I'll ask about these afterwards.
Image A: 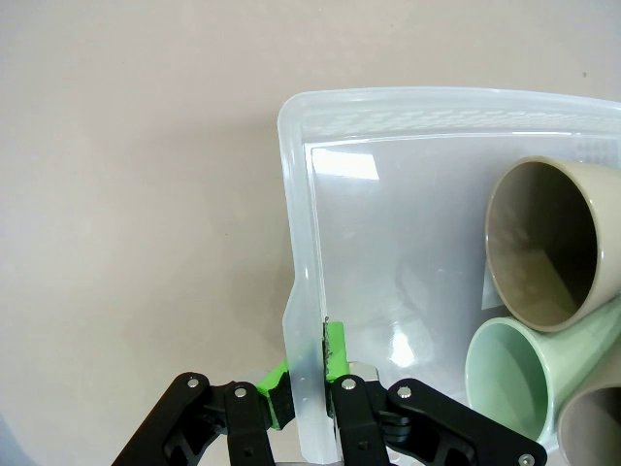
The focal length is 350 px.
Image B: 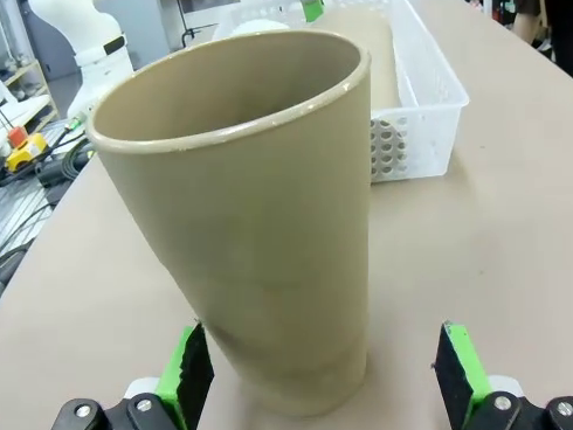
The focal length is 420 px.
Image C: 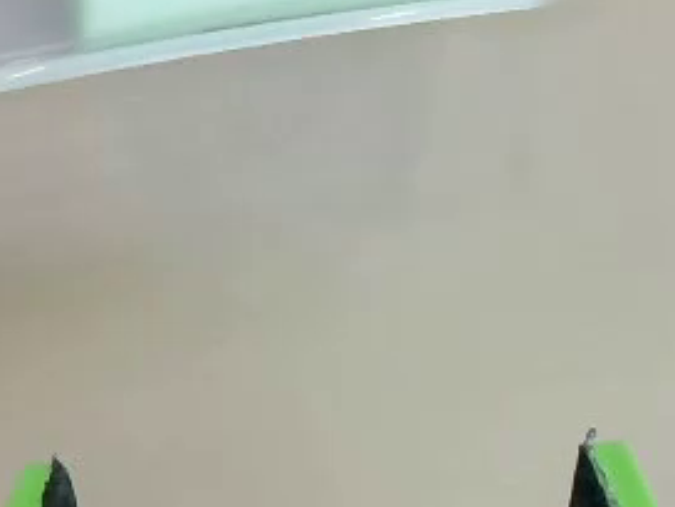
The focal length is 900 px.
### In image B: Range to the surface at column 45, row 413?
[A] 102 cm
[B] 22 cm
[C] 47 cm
[B] 22 cm

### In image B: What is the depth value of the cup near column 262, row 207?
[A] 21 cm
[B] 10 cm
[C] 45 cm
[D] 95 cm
[B] 10 cm

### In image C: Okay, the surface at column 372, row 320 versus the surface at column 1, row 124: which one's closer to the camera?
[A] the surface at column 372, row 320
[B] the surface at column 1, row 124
[B] the surface at column 1, row 124

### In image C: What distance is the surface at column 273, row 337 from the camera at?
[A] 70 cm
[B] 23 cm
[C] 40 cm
[C] 40 cm

